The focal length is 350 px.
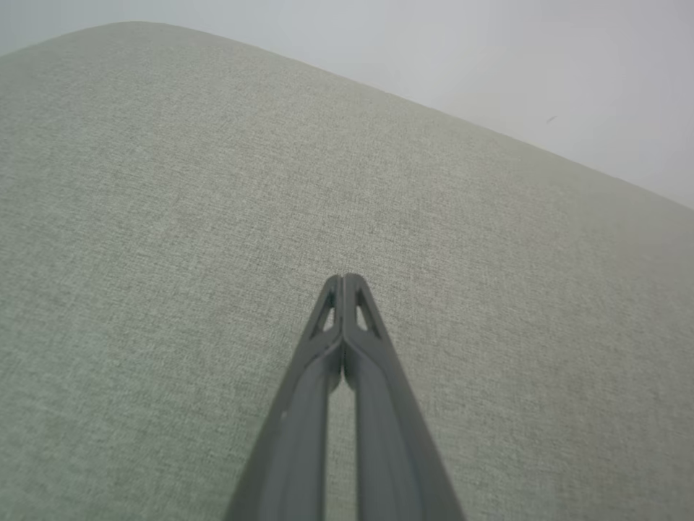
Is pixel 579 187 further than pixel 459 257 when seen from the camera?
Yes

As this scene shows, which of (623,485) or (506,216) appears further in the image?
(506,216)

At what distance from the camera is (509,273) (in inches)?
8.42

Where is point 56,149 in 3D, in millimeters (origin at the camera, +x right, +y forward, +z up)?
(-161, 187, 62)

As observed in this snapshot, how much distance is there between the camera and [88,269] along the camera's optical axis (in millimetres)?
146

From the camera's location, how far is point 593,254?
254mm

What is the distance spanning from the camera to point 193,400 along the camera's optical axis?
127 mm

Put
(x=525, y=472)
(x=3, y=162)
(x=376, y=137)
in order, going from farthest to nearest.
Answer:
1. (x=376, y=137)
2. (x=3, y=162)
3. (x=525, y=472)

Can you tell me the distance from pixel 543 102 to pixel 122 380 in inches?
25.84

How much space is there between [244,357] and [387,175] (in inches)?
6.38

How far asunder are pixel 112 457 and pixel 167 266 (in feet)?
0.26

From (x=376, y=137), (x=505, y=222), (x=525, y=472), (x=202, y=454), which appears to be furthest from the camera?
(x=376, y=137)

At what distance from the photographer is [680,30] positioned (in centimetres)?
47.6

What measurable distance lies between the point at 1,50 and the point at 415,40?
717 millimetres

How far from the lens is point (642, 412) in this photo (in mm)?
175

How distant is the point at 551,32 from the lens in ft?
1.65

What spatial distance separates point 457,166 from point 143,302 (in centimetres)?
24.6

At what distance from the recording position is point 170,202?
180 mm

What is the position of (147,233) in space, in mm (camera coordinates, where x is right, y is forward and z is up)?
(-96, 165, 13)

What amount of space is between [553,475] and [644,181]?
0.67 metres

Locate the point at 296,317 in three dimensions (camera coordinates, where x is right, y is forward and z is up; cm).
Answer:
(-2.3, 15.7, -2.6)

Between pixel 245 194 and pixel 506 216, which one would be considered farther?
pixel 506 216

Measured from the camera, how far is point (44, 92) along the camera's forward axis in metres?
0.22
